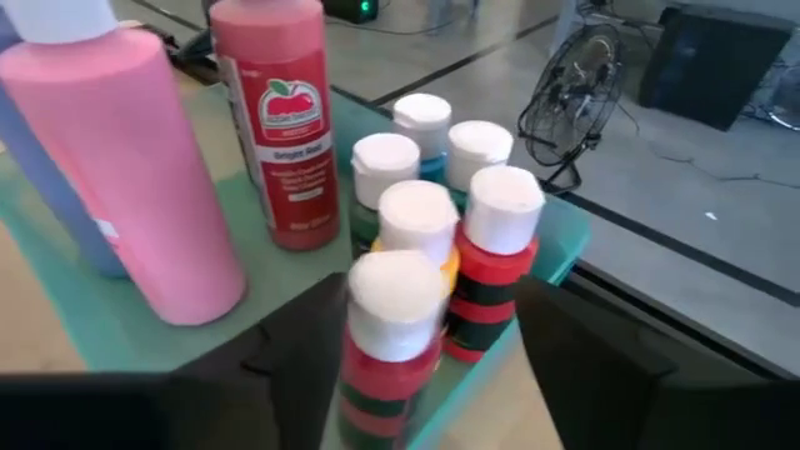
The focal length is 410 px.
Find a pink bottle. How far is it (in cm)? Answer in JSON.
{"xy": [84, 74], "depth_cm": 12.4}
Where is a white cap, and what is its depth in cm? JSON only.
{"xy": [506, 195], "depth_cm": 14.0}
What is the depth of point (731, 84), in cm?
199.2
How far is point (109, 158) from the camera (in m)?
0.141
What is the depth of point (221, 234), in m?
0.196
